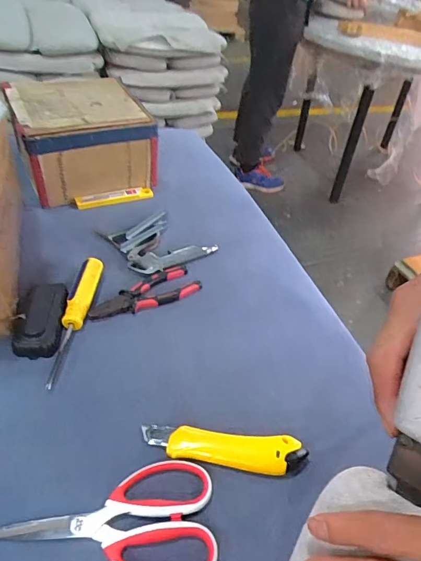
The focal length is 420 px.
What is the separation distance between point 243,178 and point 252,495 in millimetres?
2114

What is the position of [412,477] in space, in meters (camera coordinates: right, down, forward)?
(0.115, 0.112, 0.238)

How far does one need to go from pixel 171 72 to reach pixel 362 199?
1.29 m

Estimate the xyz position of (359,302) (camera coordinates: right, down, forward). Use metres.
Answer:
(0.627, 0.094, 1.762)

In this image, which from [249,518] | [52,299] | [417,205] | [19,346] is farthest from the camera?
[417,205]

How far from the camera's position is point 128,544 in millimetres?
351

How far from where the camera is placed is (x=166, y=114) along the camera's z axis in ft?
5.40

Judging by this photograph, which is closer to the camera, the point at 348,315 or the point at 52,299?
the point at 52,299

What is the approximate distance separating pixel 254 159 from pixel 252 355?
89.24 inches

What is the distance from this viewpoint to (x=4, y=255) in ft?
1.56

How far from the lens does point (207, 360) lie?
0.52m

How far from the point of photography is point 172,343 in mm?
527

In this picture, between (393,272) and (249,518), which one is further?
(393,272)

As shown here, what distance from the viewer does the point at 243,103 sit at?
2.24 meters

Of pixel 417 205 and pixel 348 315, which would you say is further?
pixel 417 205

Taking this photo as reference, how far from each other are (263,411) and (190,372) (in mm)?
97

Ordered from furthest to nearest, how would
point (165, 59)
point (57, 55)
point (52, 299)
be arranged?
point (165, 59) → point (57, 55) → point (52, 299)

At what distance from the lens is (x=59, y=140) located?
24.98 inches

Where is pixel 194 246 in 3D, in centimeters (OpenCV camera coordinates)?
(-2.6, -5.3, 64.8)

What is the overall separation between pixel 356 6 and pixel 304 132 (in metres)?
0.86

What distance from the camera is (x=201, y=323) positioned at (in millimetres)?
555

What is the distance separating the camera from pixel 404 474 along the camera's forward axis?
0.791 ft

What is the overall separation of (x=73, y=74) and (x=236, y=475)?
57.74 inches
